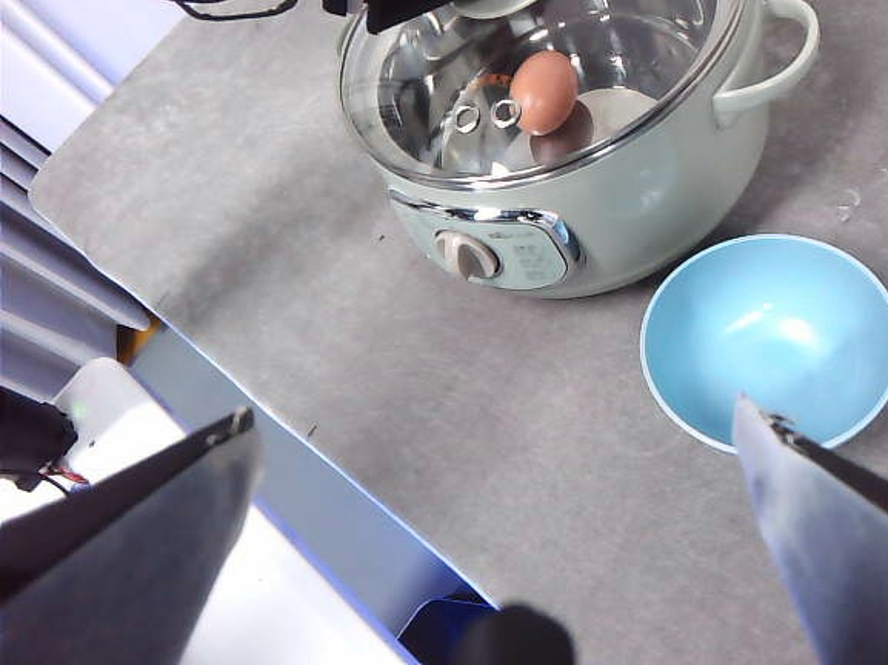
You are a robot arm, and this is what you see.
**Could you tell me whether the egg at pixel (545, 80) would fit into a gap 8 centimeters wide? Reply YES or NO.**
YES

